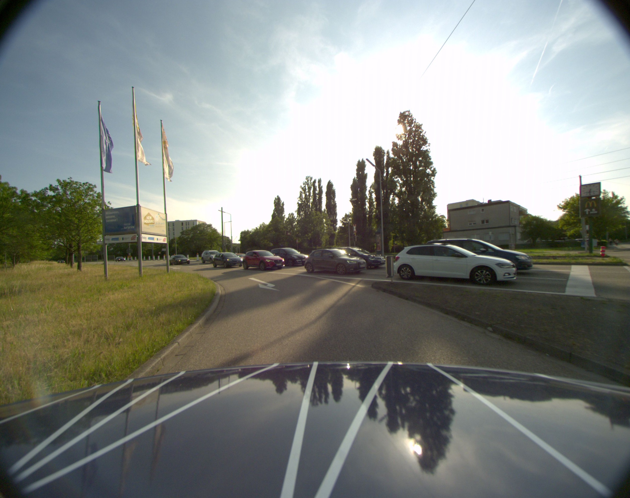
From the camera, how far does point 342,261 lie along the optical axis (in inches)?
464

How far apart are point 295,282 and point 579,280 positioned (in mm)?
11114

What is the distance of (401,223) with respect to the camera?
148 ft

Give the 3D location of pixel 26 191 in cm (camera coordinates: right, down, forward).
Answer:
(-2805, -580, 2142)

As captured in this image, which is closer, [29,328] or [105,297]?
[29,328]

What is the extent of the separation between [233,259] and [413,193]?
126 ft

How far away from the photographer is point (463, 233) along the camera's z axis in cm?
6024

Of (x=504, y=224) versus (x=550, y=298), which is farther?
(x=504, y=224)

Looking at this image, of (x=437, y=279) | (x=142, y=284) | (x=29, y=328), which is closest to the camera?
(x=29, y=328)

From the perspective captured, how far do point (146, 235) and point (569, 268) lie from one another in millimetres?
23869

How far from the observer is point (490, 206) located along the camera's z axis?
185ft

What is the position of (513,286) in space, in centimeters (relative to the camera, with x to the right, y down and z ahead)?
(676, 121, 760)

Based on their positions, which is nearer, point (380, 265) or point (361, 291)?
point (361, 291)

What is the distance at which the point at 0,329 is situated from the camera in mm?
4758

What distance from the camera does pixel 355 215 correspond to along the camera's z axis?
6067 cm

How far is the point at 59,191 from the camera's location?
2143cm

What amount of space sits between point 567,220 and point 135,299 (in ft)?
204

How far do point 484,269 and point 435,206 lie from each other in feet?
144

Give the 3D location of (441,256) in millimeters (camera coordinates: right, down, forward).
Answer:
(5195, 202, 9188)

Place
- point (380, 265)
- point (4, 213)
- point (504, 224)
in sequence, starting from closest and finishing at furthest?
point (380, 265)
point (4, 213)
point (504, 224)

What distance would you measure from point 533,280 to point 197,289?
42.7 feet

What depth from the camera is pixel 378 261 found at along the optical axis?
1382cm

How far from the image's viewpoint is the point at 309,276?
13.0 metres
